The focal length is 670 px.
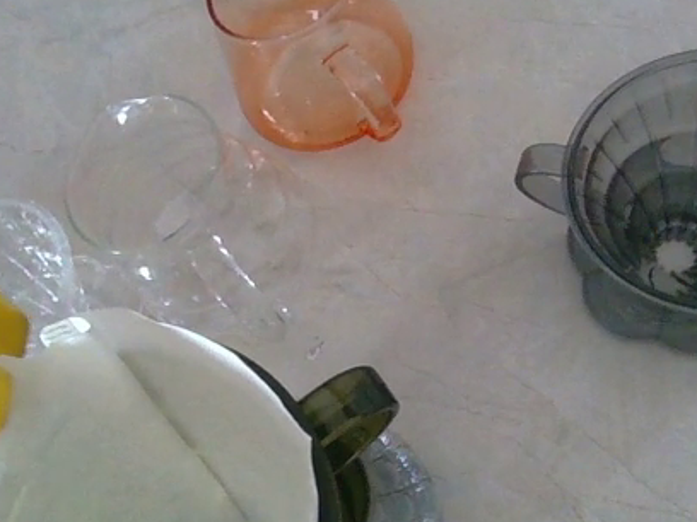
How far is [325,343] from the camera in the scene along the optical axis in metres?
0.346

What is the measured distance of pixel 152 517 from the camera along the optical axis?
0.170 meters

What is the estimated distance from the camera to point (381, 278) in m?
0.350

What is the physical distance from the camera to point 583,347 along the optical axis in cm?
31.0

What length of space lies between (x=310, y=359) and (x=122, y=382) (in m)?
0.181

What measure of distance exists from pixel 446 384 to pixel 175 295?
0.162m

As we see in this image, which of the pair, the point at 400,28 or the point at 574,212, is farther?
the point at 400,28

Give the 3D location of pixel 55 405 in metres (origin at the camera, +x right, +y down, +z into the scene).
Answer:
(-0.073, 0.036, 0.165)

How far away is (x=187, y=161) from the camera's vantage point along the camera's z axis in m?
0.412

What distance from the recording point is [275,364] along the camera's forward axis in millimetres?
349

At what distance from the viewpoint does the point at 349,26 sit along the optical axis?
16.26 inches

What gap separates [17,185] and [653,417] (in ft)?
1.319

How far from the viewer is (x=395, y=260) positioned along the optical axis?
35.2 cm

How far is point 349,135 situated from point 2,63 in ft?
0.923

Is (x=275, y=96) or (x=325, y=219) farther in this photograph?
(x=275, y=96)

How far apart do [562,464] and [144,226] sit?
0.269 m

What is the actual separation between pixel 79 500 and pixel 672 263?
27.1 centimetres

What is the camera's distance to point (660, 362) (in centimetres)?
29.9

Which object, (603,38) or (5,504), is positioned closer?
(5,504)

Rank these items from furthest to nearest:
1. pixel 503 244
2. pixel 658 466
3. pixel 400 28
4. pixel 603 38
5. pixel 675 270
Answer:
pixel 400 28 → pixel 603 38 → pixel 503 244 → pixel 675 270 → pixel 658 466

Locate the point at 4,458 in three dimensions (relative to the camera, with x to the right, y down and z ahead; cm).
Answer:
(-8.4, 4.8, 16.1)

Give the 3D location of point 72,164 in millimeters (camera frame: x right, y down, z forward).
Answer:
(-178, -62, 437)

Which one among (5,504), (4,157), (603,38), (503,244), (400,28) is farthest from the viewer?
(4,157)
